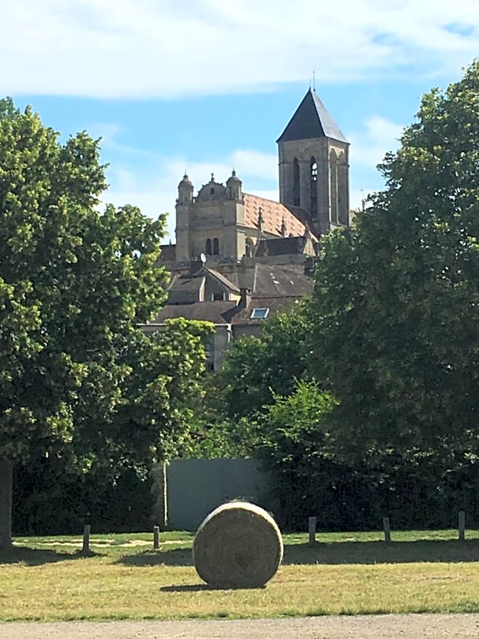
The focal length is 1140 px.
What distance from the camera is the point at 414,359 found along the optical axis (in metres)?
26.9

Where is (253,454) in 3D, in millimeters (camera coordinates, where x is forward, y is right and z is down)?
(37344, 444, 4404)

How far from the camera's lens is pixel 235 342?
203 ft

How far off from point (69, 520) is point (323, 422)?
990cm

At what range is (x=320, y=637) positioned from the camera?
13094 mm

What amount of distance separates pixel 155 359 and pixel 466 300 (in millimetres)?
7710

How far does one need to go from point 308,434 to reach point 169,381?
9.62m

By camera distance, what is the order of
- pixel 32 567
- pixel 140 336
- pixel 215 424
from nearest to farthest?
pixel 32 567, pixel 140 336, pixel 215 424

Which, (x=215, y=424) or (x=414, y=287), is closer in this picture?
(x=414, y=287)

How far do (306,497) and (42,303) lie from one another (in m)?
13.1

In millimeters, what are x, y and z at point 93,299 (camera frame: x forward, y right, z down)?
(27344, -3492, -479)

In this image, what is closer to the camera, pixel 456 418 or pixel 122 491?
pixel 456 418

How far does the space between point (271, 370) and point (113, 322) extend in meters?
30.1

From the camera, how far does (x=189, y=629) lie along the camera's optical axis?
14.1 metres

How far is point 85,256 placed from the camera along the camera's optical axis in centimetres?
2762

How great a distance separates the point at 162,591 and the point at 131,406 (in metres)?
9.05

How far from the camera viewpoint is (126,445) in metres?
27.8

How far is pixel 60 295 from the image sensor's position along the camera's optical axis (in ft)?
87.8

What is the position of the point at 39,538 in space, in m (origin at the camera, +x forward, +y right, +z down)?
(33.25, -5.83, 6.37)

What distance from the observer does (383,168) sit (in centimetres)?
2950

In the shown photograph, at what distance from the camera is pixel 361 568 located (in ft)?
72.0

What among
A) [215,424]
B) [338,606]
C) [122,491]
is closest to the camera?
[338,606]

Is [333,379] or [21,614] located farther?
[333,379]
